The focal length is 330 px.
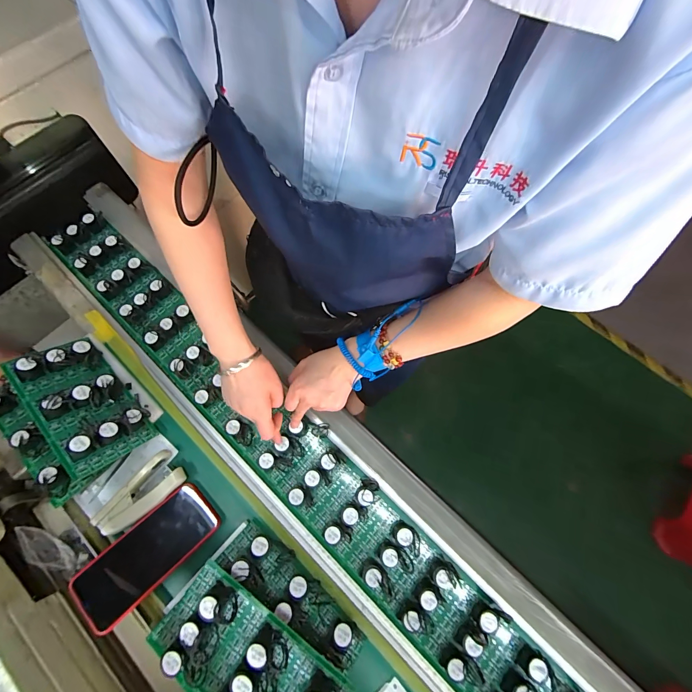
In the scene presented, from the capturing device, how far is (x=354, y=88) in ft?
0.634

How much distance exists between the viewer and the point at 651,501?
1.083 meters

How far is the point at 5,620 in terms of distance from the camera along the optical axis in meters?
0.415

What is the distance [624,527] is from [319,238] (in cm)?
136.9

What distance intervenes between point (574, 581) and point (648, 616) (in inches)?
7.77

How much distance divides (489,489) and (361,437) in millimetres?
921

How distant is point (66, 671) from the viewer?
41.5cm

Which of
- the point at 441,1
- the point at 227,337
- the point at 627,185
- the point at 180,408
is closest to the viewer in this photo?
the point at 441,1

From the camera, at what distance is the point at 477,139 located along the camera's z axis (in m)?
0.174

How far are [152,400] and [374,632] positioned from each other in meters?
0.442

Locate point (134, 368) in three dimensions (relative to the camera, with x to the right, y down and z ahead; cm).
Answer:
(-33.7, 3.6, 52.5)

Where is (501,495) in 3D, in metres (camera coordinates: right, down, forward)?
(0.543, 0.521, 1.152)

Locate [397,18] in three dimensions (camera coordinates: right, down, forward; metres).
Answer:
(0.021, -0.134, 0.136)

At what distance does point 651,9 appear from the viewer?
0.124 metres

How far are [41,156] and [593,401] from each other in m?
1.922

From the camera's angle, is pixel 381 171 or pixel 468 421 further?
pixel 468 421

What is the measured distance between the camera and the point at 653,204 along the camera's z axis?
0.193 metres

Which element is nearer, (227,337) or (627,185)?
(627,185)

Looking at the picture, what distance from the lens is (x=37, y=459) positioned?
1.468 ft

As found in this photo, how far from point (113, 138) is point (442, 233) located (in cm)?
70.2

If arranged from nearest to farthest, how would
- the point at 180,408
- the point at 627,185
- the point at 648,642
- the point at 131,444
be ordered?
the point at 627,185 < the point at 131,444 < the point at 180,408 < the point at 648,642

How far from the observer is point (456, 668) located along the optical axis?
1.259 feet

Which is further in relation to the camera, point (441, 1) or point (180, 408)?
point (180, 408)
